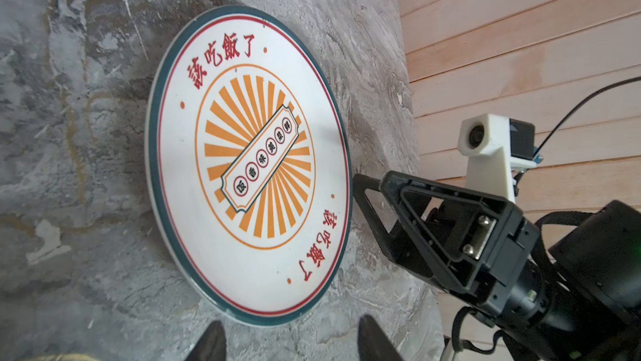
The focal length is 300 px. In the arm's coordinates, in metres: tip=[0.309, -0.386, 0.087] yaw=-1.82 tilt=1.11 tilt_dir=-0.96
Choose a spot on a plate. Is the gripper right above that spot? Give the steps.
Plate: at (248, 157)
Where the gripper would land: (172, 307)
Error right in the image ~ 0.038 m
Error up in the image ~ 0.075 m
Image right, in the arm's axes = (cos(yaw), sin(yaw)) = (cos(-1.82), sin(-1.82)) = (-0.247, -0.969)
Image up, in the arm's axes = (-sin(yaw), cos(yaw)) = (0.969, -0.247)
Move = error right * image right + error up * image up = 0.038 * (-0.247, -0.969) + 0.075 * (0.969, -0.247) = (0.063, -0.055) m
Target = tip + move = (0.309, -0.386) + (0.063, -0.055) = (0.372, -0.441) m
Length of the move = sqrt(0.063**2 + (-0.055)**2) = 0.084 m
Lined up (within 0.02 m)? 0.084 >= 0.02, so no
